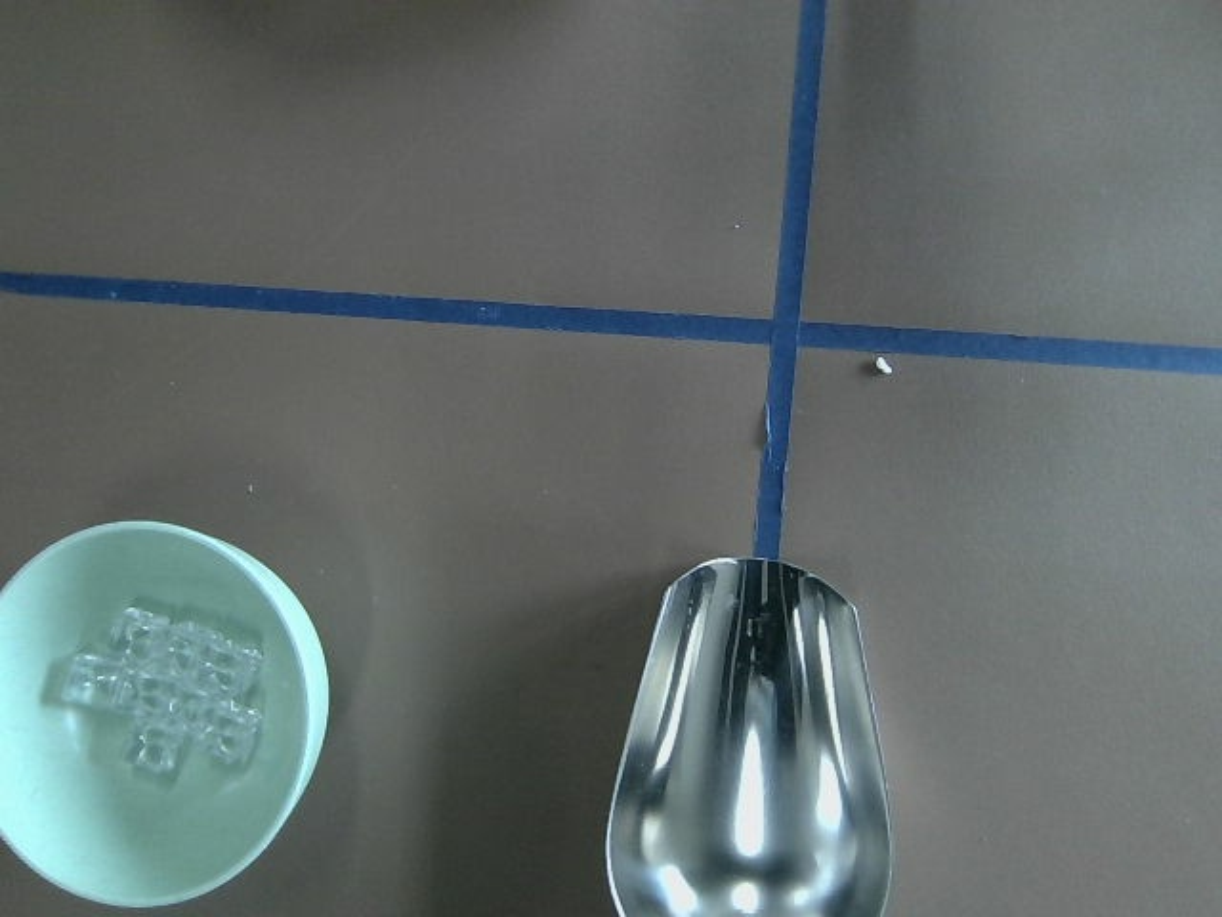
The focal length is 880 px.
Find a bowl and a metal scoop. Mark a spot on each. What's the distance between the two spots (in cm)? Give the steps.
Bowl: at (121, 835), depth ≈ 34.2 cm
Metal scoop: at (749, 807), depth ≈ 31.2 cm
Offset in the image plane ≈ 24.1 cm
Depth offset = 34.2 − 31.2 = 3.0 cm
Total distance = √(offset in the image plane² + depth offset²) = √(24.1² + 3.0²) = 24.3 cm
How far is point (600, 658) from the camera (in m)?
0.35
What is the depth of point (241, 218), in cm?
37.8
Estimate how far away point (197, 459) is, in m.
0.38
